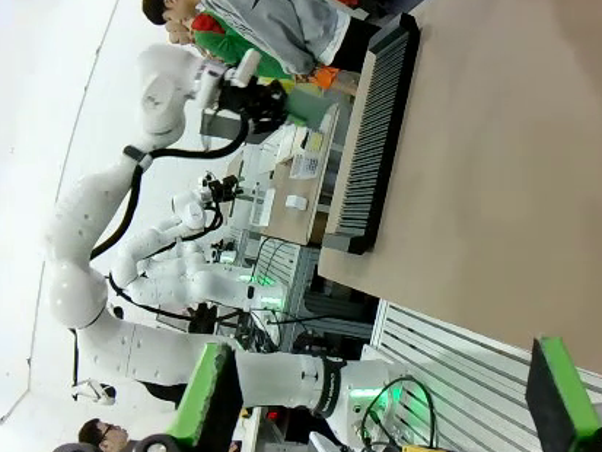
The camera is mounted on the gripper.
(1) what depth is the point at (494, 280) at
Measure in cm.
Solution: 58.0 cm
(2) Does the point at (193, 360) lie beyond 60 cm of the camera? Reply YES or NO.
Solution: YES
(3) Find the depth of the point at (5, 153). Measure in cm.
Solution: 477.5 cm
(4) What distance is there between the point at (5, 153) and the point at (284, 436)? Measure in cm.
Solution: 403.7 cm
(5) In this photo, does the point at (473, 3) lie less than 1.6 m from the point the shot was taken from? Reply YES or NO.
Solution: YES
